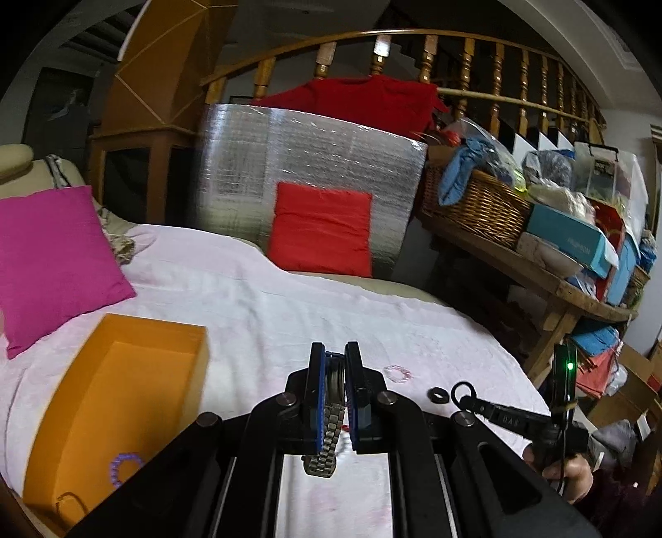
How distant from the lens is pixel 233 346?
1.366 ft

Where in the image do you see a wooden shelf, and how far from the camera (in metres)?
[537, 273], 0.475 metres

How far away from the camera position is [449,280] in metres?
1.203

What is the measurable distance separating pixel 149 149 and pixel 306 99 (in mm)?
673

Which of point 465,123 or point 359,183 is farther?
point 359,183

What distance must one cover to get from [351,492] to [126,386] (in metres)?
0.340

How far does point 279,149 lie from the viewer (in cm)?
95.1

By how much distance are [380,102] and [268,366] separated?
1.111 metres

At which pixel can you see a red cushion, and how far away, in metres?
[323,230], 0.955 metres

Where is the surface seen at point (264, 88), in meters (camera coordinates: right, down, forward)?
(-0.298, -0.882, 0.869)

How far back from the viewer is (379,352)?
18.99 inches

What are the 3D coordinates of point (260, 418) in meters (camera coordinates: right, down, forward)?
(-0.022, 0.042, 0.069)

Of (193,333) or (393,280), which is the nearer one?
(193,333)

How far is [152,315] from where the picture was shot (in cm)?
43.2

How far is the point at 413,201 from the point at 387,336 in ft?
2.572

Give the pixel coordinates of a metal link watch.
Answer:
(327,439)

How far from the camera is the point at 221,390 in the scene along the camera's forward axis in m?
0.326

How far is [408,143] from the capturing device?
0.960 meters

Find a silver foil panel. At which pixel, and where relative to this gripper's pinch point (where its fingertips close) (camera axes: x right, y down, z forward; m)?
(306, 157), offset (-0.099, -0.570, 0.851)

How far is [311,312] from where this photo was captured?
0.578 meters

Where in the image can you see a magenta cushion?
[54,257]

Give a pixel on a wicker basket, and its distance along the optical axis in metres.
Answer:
(475, 207), 0.721 metres
